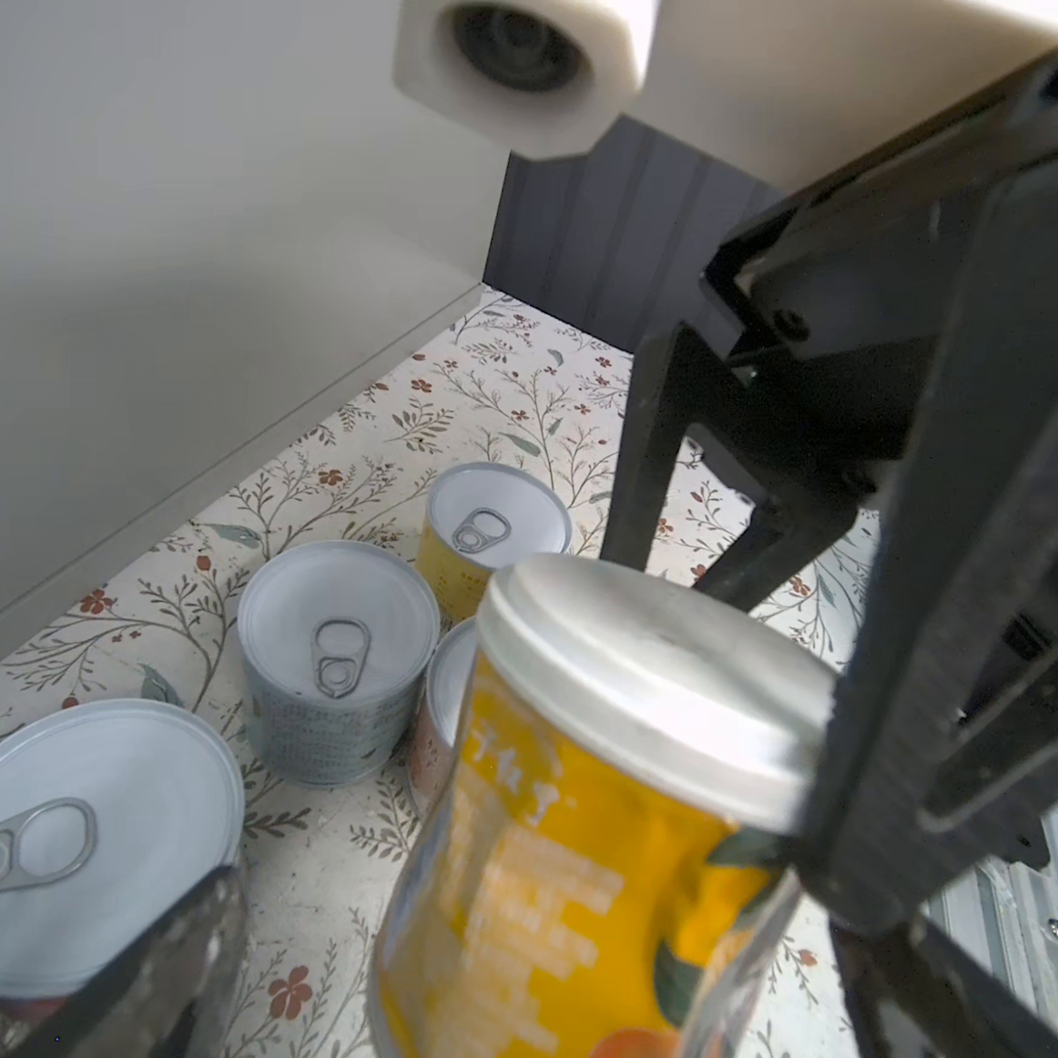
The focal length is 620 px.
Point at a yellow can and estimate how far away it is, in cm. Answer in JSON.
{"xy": [592, 890], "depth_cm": 7.6}
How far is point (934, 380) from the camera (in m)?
0.069
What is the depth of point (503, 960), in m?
0.081
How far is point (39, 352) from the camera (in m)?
0.211
